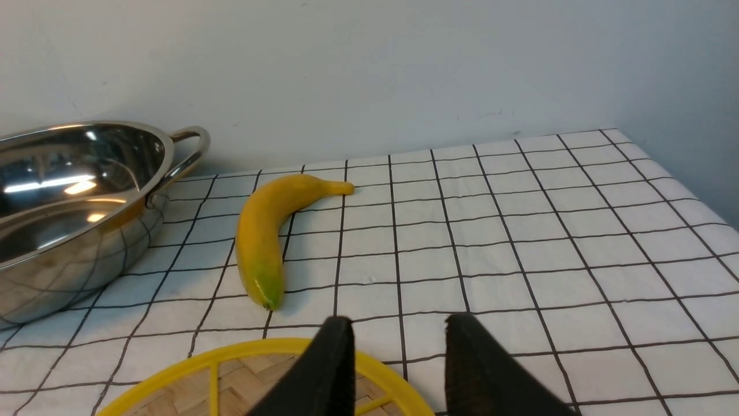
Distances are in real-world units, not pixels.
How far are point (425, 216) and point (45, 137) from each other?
38.4cm

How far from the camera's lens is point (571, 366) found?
1.048 feet

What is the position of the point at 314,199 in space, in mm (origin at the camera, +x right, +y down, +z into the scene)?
(-64, -18, 513)

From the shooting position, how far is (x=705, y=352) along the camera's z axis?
0.316 metres

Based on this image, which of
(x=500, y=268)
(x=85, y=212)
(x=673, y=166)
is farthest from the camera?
(x=673, y=166)

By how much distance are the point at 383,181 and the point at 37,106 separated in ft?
1.212

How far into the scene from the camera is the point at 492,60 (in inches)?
21.40

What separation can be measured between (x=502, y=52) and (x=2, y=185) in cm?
51.4

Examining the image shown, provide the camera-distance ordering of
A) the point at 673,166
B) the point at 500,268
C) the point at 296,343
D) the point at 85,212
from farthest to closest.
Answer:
the point at 673,166
the point at 85,212
the point at 500,268
the point at 296,343

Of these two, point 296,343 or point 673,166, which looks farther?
point 673,166

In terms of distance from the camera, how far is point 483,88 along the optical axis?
0.561 m

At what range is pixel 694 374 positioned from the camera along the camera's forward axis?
0.993ft

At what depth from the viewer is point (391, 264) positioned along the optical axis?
42.6 cm

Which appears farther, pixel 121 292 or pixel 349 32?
pixel 349 32

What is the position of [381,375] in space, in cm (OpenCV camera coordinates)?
(0.1, 9.0, 29.9)

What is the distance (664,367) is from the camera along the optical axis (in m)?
0.310

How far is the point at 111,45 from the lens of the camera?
0.515 metres

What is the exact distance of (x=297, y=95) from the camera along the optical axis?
555mm

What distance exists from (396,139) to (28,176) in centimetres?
37.9

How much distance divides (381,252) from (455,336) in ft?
1.107

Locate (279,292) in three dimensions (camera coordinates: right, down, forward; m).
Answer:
(-0.075, 0.056, 0.388)

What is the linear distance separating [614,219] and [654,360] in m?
0.159

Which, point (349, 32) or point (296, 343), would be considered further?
point (349, 32)
